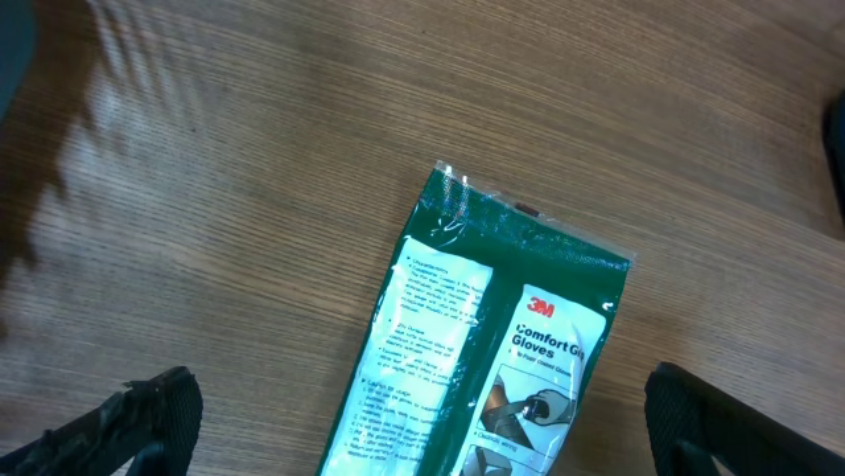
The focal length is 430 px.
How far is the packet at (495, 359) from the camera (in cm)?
24.9
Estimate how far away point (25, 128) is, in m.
0.208
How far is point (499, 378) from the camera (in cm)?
23.7
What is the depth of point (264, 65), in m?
0.234
